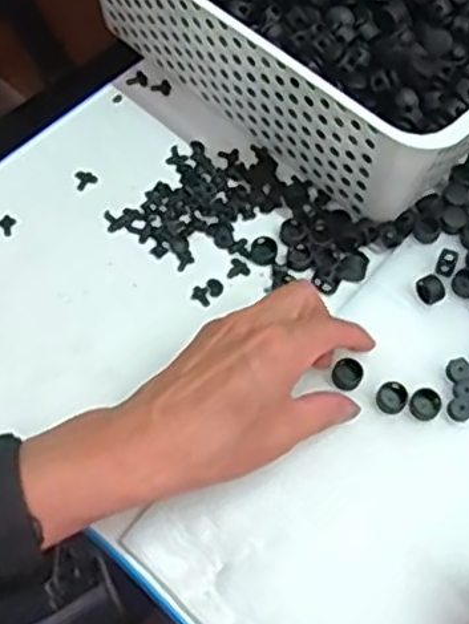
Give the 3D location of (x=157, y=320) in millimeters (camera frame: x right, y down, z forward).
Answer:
(-47, 5, 496)

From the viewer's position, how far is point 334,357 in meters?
0.47

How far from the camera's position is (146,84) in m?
0.58

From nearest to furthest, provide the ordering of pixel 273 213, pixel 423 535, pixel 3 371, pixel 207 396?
pixel 207 396, pixel 423 535, pixel 3 371, pixel 273 213

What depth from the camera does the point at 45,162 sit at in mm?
543

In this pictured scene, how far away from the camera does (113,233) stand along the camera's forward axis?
1.713 ft

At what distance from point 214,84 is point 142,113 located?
62mm

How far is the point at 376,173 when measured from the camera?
0.47m

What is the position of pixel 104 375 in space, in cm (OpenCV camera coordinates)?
(-7.6, 3.7, 48.5)

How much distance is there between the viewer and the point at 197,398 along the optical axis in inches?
15.57

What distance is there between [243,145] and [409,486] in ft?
0.82

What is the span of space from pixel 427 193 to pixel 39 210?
25.5 cm

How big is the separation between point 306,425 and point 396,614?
103mm

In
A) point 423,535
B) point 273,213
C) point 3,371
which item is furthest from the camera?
point 273,213

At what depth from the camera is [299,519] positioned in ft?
1.45

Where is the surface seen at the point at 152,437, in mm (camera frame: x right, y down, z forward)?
(-39, 58, 389)

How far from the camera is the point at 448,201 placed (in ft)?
1.71

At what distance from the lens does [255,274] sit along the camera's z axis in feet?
1.69

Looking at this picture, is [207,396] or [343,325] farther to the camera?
[343,325]

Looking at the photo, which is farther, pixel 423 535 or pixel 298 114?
pixel 298 114

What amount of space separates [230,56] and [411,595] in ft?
1.06

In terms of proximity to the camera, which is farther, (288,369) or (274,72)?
(274,72)

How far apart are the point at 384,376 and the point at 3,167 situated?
11.23 inches
